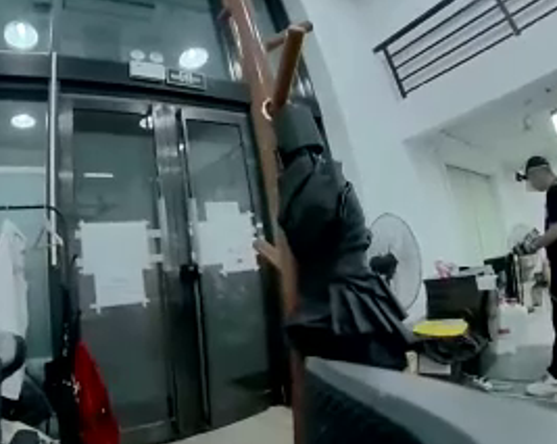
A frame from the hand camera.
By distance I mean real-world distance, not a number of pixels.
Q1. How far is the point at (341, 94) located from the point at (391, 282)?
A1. Close to 1.8 m.

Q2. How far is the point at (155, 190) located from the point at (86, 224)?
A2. Close to 0.5 m.

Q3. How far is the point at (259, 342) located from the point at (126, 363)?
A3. Close to 1.0 m.

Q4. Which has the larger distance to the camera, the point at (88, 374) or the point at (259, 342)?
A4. That would be the point at (259, 342).

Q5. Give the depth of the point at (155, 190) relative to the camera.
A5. I'd say 2.0 m.

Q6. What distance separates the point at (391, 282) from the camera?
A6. That's 2.7 m.

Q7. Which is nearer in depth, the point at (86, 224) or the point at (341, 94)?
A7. The point at (86, 224) is nearer.

